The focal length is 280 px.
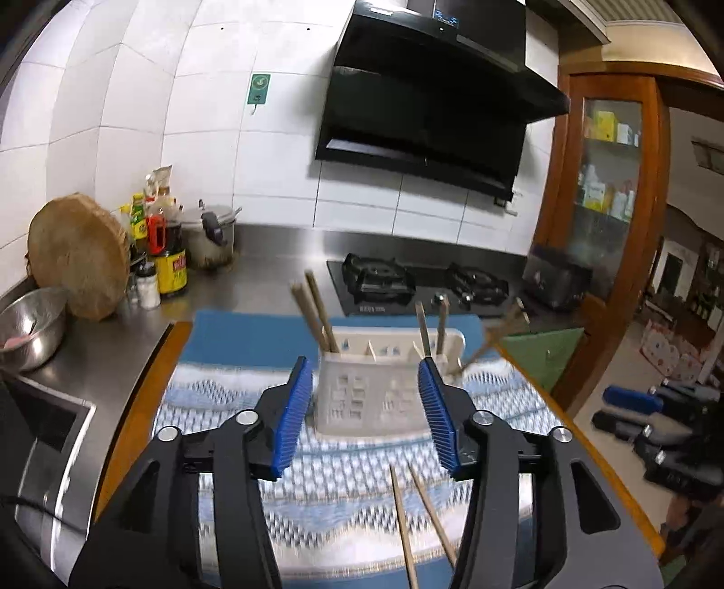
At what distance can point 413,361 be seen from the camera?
29.9 centimetres

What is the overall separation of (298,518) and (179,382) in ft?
0.928

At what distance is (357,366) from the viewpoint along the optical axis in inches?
11.50

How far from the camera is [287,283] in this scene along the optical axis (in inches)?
32.76

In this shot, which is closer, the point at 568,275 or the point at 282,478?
the point at 282,478

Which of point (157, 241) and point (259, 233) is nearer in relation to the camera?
point (157, 241)

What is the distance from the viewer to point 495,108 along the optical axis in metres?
0.904

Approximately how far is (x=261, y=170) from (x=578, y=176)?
4.954ft

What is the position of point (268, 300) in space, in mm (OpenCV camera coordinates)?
(-256, 20, 714)

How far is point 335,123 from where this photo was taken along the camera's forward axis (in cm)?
83.5

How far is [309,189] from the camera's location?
3.261 ft

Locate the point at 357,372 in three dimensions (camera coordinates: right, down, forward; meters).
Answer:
(-0.008, 0.086, 0.296)

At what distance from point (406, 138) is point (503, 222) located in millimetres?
680

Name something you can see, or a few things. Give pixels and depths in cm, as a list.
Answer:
- patterned cloth [217, 403]: 34.9 cm

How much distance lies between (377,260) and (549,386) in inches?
40.94

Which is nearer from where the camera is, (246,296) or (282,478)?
(282,478)

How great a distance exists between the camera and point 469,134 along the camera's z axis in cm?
94.6

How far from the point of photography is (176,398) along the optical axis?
0.330 m
